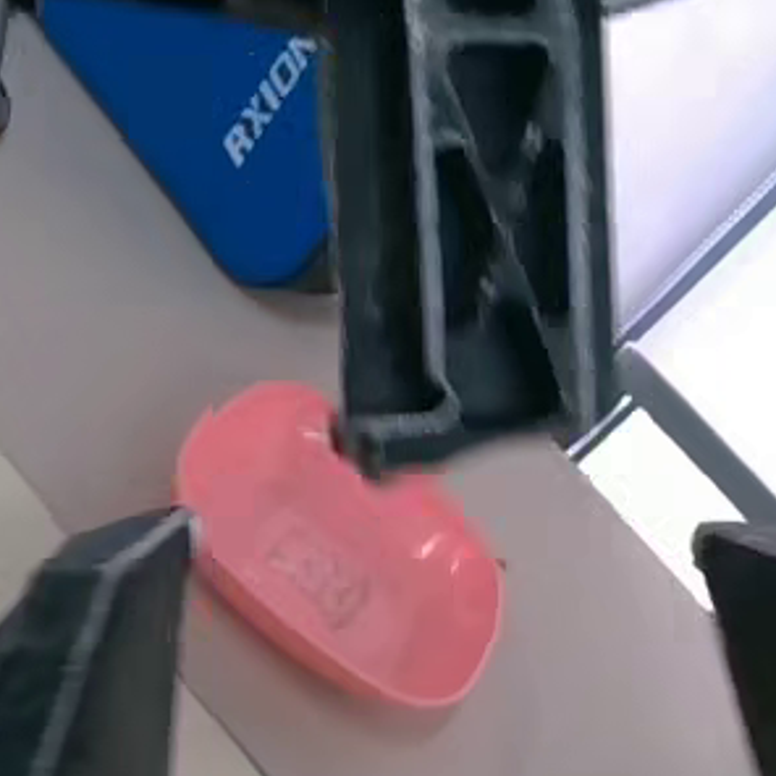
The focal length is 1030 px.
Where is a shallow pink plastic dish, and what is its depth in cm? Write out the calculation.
Position in the image: (342, 557)
Edges: (186, 438), (486, 663)
Size in the image = sqrt((486 - 186)^2 + (663 - 438)^2) = 375 px
Actual size ≈ 15.2 cm
Distance from the camera = focal length * actual size / size in the image = 1030 * 15.2 / 375 = 41.7 cm
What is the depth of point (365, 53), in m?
0.087
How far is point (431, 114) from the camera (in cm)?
8.6
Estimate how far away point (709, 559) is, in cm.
10.4
